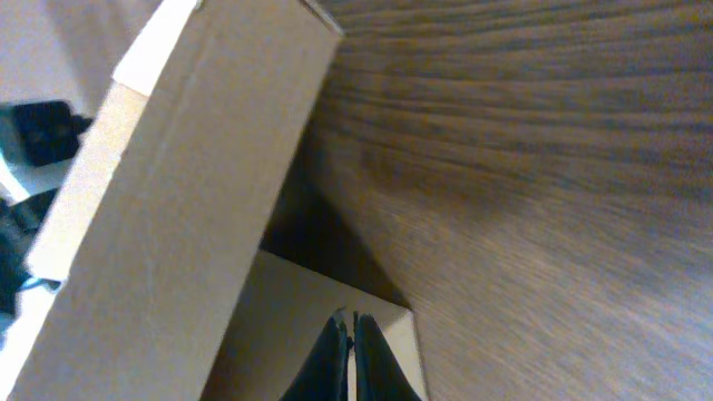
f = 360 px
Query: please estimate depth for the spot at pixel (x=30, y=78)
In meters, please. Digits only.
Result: 0.697
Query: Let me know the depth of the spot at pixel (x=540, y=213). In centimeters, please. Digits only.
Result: 9.5
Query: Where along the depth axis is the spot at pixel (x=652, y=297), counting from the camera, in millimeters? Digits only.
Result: 82
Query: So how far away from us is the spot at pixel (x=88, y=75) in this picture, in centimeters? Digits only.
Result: 57.9
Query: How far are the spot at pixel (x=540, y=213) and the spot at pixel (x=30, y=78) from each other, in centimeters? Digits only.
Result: 93.7
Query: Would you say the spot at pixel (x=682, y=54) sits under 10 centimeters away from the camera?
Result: Yep.
